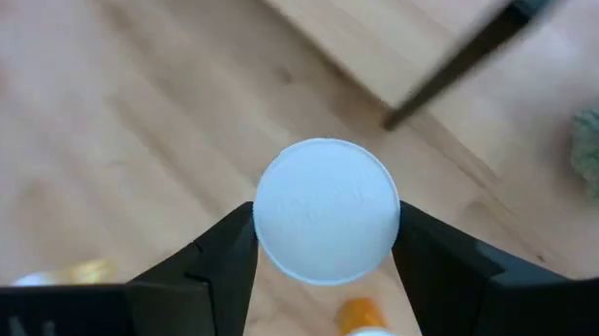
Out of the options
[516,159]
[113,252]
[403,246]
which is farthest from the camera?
[113,252]

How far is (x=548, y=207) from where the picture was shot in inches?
9.44

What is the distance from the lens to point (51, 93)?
0.28 meters

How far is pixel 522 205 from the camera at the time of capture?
0.793 ft

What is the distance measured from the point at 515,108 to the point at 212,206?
0.26m

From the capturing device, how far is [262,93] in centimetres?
26.6

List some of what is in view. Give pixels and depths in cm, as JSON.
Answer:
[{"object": "medicine bottle", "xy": [327, 223], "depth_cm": 9.1}]

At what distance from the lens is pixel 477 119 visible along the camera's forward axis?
249 millimetres

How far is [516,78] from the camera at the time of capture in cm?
24.8

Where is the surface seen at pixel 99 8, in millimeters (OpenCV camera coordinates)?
(-183, -146, 285)

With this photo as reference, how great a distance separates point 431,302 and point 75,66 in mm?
337

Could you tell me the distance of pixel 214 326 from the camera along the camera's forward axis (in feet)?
0.21

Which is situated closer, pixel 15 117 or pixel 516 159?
pixel 516 159

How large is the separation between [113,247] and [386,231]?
26.0 centimetres

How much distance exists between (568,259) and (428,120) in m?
0.15

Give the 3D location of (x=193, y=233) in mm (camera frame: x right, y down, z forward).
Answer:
(-88, 55, 263)

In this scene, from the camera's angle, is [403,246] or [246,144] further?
[246,144]

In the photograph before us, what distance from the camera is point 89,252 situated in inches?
10.63
